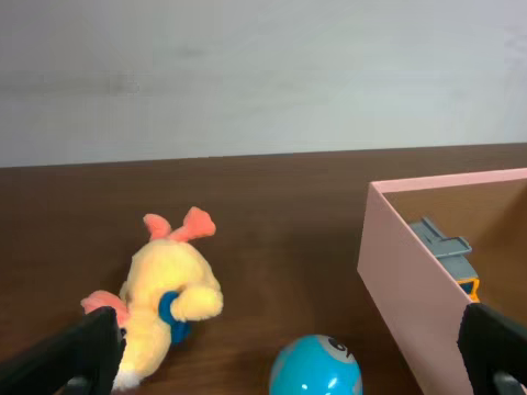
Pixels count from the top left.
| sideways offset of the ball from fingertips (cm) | 1.3 to the right |
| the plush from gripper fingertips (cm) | 20.0 |
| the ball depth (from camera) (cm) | 20.7 |
